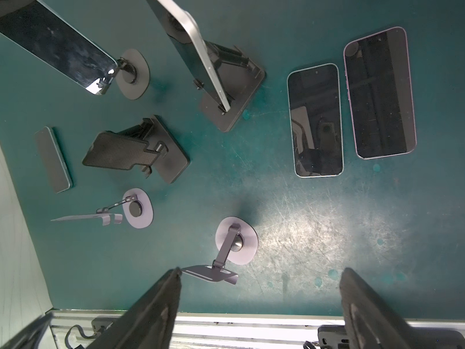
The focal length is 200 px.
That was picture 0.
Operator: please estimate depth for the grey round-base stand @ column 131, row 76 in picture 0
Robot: 40.3 cm
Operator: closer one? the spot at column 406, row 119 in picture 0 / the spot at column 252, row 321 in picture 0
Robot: the spot at column 406, row 119 in picture 0
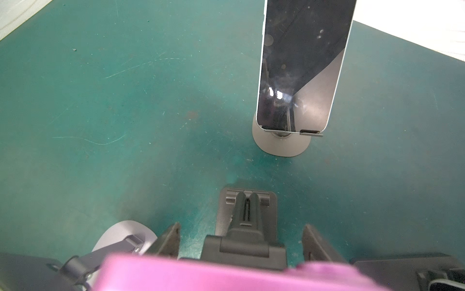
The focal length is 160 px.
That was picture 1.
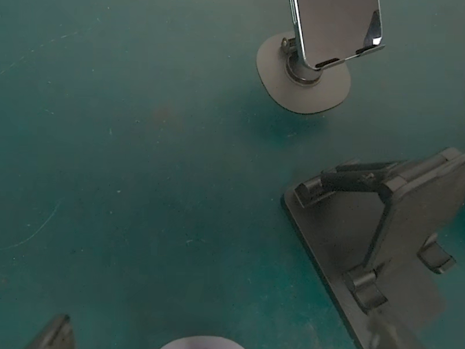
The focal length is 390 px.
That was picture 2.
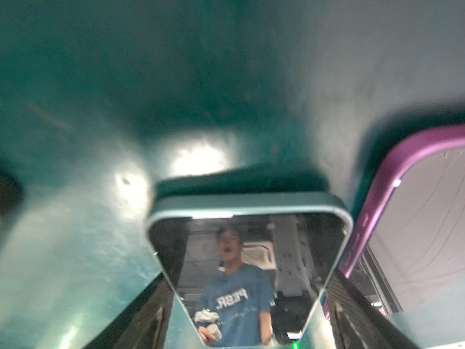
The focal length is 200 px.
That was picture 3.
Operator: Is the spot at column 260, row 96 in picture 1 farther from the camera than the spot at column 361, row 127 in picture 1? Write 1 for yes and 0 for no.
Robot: 0
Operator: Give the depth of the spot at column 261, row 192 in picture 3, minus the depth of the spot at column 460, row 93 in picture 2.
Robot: -29.5 cm
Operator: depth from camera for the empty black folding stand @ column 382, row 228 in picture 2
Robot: 19.7 cm
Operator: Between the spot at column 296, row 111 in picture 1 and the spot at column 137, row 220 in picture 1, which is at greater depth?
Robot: the spot at column 137, row 220 in picture 1
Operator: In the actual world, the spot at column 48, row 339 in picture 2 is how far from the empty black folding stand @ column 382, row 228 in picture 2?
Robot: 15.7 cm
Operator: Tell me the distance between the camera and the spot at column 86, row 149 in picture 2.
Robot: 29.3 cm
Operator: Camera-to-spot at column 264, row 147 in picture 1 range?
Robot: 22.4 cm
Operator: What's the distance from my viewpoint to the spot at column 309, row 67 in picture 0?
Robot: 26.1 cm
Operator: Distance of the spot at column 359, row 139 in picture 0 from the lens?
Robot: 24.9 cm
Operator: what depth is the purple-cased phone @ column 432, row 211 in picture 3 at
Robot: 6.9 cm
